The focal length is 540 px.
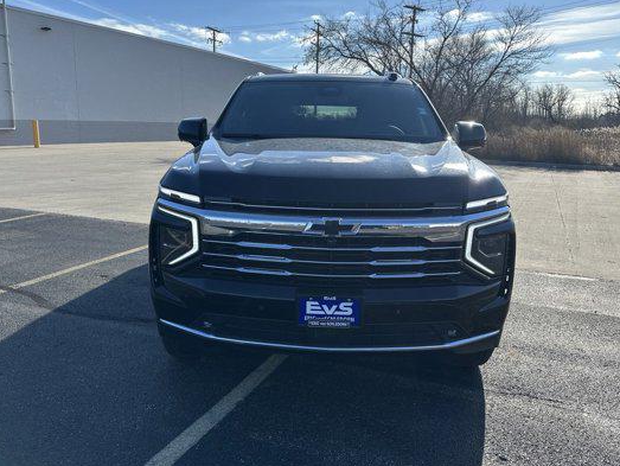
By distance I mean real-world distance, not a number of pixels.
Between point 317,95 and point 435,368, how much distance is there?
7.43 feet

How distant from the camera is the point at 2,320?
13.7 ft

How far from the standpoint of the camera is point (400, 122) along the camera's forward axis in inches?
161

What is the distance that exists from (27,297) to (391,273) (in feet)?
11.6

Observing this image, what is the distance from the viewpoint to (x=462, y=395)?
321 centimetres

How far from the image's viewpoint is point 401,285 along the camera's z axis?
2.66 metres

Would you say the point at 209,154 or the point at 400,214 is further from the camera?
the point at 209,154

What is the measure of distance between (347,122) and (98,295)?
8.64 ft

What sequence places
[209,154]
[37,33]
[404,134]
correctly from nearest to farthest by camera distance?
[209,154] < [404,134] < [37,33]

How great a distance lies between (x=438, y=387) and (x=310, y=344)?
1.07m

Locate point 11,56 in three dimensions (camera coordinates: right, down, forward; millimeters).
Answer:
(-14008, -8287, 25031)

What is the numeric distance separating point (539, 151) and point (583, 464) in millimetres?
19238

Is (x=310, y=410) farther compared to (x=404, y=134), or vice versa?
(x=404, y=134)

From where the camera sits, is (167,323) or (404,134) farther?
(404,134)

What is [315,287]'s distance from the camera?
2.63 m

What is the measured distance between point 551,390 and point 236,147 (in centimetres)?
242

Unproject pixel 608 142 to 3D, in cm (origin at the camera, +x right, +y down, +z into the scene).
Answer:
(1129, -341, 2071)

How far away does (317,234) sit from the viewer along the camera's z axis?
2.61 metres

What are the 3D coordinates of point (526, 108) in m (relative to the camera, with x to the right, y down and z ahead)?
(26.05, -14.98, 65.54)

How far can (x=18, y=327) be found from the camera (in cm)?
403

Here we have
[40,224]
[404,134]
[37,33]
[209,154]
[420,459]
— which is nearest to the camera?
[420,459]

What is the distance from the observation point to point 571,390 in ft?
10.9

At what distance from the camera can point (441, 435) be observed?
9.21 feet
